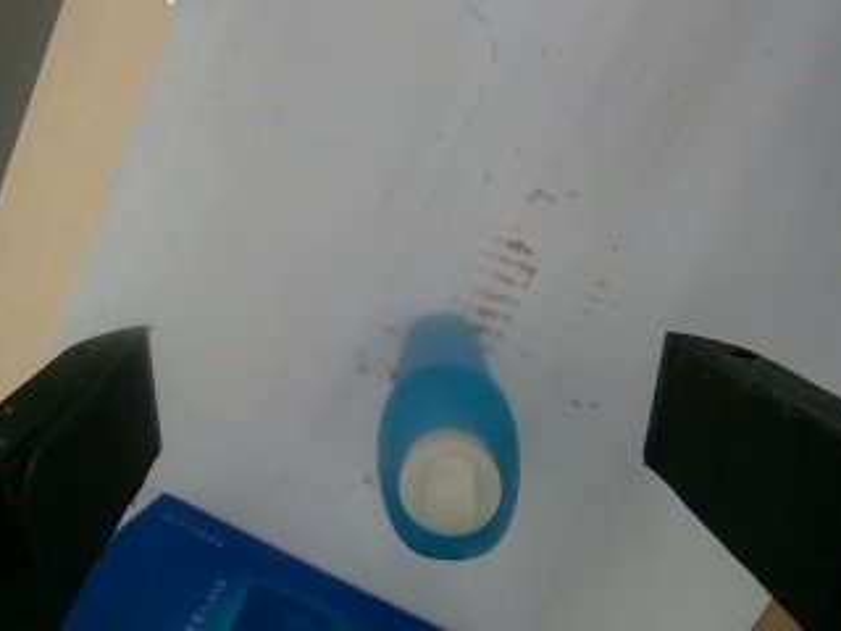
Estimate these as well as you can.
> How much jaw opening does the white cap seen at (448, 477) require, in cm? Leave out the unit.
3.3
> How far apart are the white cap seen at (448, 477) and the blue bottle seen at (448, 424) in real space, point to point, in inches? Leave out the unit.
0.8
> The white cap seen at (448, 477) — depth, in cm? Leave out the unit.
18.9
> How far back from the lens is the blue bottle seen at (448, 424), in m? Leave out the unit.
0.201
